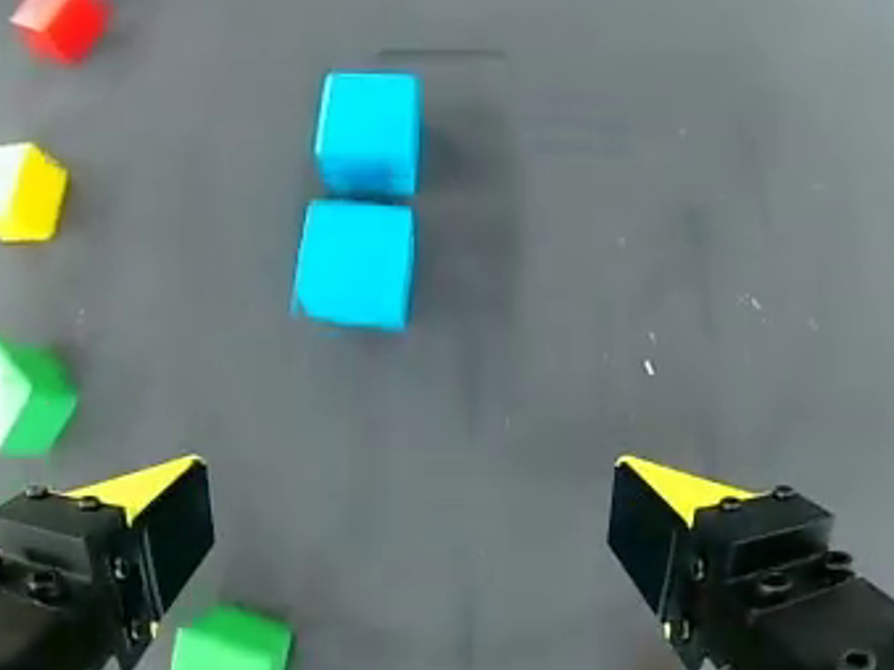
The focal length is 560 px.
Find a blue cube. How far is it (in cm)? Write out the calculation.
Position in the image: (357, 243)
Edge pixels: (348, 326), (361, 205)
Apparent span = √((361 − 348)² + (326 − 205)²) = 122 px
Physical span ≈ 3.4 cm
Distance from the camera = focal length × physical span / apparent span = 560 × 3.4 / 122 = 15.6 cm
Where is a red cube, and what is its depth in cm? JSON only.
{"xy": [59, 19], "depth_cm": 18.8}
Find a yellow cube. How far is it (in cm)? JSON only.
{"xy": [11, 185], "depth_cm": 16.3}
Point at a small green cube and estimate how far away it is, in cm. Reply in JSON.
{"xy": [230, 652], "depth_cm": 12.2}
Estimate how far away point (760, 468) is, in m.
0.163
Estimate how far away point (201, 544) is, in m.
0.094
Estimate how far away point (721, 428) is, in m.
0.167
